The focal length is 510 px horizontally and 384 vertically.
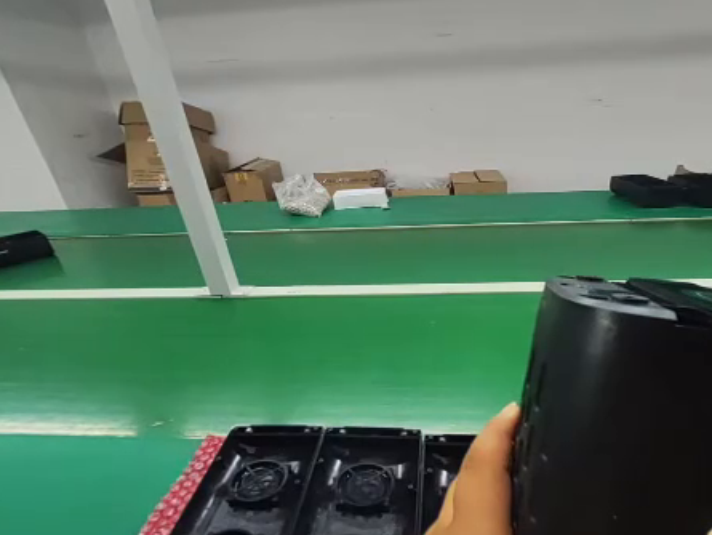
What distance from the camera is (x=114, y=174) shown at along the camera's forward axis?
3.687 m

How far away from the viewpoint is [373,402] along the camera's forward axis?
1.983 ft

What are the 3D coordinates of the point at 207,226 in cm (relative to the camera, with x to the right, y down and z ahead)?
(-24.6, -9.1, 87.2)

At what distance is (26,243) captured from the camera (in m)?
1.351

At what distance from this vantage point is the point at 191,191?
83.4cm

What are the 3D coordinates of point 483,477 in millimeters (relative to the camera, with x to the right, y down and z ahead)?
(46, 101, 179)

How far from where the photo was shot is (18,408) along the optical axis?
692mm

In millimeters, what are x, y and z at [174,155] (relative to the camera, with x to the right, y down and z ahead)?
(-272, -226, 793)

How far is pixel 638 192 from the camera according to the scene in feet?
4.336

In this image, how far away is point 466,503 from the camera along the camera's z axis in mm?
175

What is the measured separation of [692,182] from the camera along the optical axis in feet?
4.213

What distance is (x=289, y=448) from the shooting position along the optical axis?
50.7 cm
